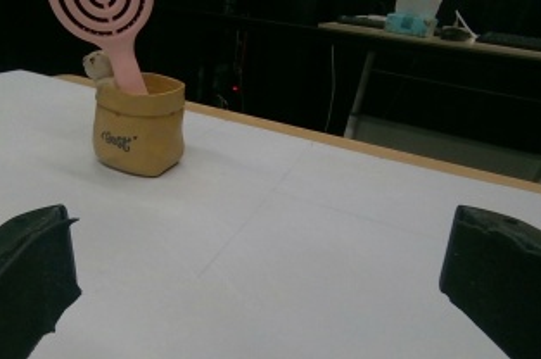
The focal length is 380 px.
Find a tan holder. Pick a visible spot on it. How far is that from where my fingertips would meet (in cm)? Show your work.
Where the fingertips would meet: at (255, 229), depth ~ 11.2 cm
Tan holder: at (139, 119), depth ~ 31.1 cm
Forward = object depth - fingertip depth = 31.1 - 11.2 = 19.9 cm
Right of the fingertips ~ -8.0 cm
Down from the fingertips ~ -7.9 cm
Distance = sqrt(forward**2 + right**2 + down**2) = sqrt(19.9**2 + (-8.0)**2 + (-7.9)**2) = 22.9 cm
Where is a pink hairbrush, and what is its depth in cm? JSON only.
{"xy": [102, 26], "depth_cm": 29.1}
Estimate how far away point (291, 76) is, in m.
1.736
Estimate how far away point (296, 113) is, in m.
1.761
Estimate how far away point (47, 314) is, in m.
0.076
